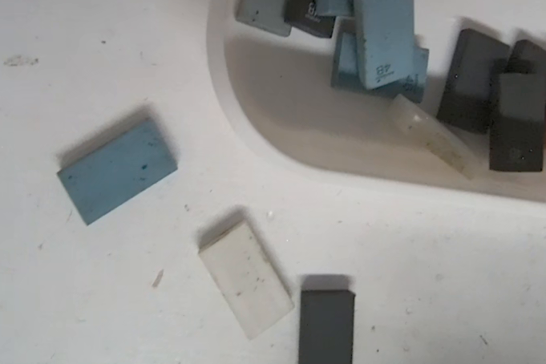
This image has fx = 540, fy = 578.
Question: To grasp the blue eraser at (117, 170), what opening width is needed?
Answer: 24 millimetres

Question: The blue eraser at (117, 170) — depth?
Answer: 230 millimetres

Question: What's the distance from my viewpoint to the plain white eraser at (235, 256)?
Answer: 240 millimetres

